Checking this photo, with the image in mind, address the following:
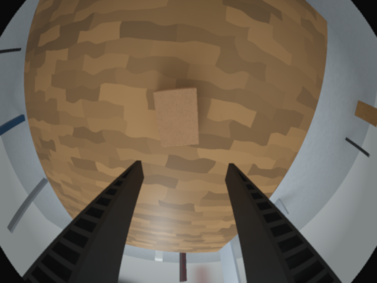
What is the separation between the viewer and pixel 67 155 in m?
0.225

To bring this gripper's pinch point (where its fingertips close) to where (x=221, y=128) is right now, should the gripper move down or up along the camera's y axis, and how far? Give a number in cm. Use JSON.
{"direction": "up", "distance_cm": 4.4}

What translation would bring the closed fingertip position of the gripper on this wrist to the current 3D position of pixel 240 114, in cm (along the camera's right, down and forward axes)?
(8.7, -6.7, 9.5)

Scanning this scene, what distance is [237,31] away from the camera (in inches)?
5.49

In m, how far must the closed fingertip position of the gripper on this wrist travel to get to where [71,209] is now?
0.575

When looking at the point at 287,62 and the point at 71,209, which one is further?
the point at 71,209

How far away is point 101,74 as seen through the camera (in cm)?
16.1

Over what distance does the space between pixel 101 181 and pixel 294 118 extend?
1.445 ft

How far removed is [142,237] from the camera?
39.7 centimetres

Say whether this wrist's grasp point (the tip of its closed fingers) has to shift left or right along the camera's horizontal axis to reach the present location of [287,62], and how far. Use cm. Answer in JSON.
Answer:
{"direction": "right", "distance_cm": 17.2}

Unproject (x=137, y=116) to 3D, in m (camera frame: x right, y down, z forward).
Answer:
(-0.079, -0.039, 0.196)

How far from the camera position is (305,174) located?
1.313 metres

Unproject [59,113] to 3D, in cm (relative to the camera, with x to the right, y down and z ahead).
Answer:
(-26.4, -5.7, 18.0)

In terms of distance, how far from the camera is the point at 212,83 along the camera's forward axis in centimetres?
17.8

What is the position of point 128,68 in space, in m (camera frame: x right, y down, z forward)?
(-0.088, -0.106, 0.161)

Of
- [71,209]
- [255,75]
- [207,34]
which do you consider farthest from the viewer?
[71,209]

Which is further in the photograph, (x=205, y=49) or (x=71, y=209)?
(x=71, y=209)

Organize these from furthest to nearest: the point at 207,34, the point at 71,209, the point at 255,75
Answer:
the point at 71,209 → the point at 255,75 → the point at 207,34

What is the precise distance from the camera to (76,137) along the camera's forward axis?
0.206 metres

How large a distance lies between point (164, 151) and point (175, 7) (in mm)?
234

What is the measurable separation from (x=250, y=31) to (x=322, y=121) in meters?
1.675

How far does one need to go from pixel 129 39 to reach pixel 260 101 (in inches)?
8.78

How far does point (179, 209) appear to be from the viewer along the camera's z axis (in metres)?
0.303

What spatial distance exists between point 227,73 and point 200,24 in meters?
0.084

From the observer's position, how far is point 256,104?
0.630ft

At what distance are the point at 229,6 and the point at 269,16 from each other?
0.070 meters
